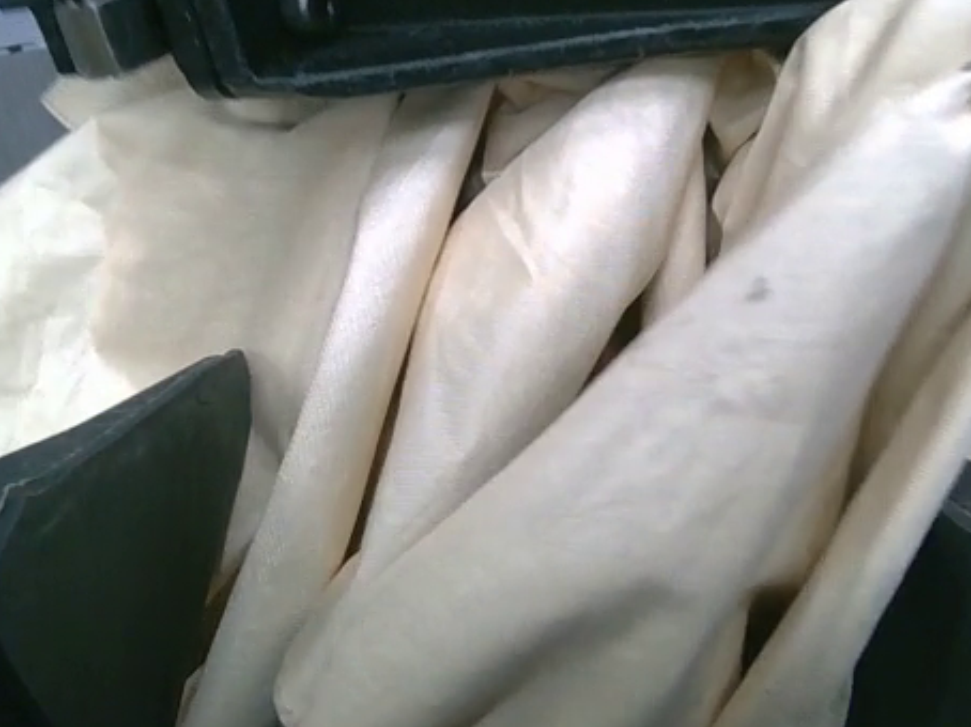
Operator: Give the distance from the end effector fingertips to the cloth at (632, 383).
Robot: 7.5 cm
